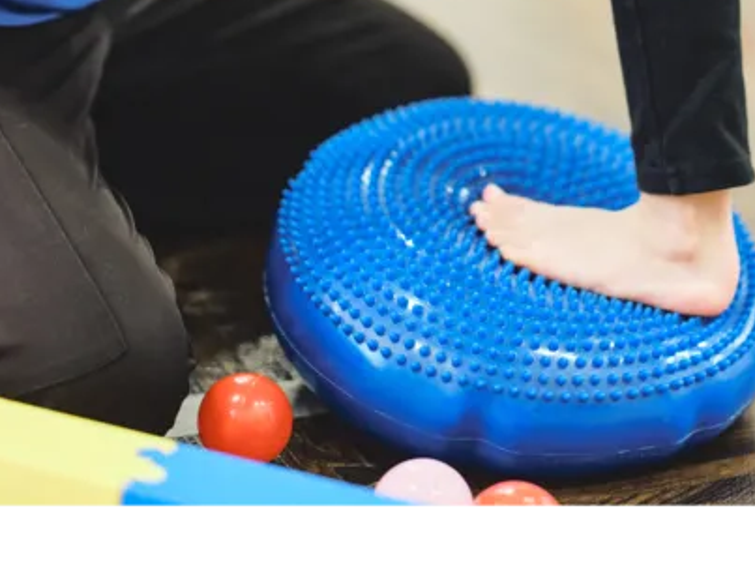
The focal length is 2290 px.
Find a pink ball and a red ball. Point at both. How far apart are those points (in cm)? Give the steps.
Pink ball: pixel (426, 486), depth ≈ 148.2 cm
Red ball: pixel (246, 417), depth ≈ 154.4 cm
Difference in the image plane ≈ 13.0 cm
Depth difference = 154.4 − 148.2 = 6.2 cm
Straight-line distance = √(difference in the image plane² + depth difference²) = √(13.0² + 6.2²) = 14.4 cm
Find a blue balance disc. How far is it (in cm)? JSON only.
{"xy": [484, 313], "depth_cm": 154.7}
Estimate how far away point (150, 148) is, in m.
1.84
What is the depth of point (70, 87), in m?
1.64
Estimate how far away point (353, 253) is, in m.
1.59
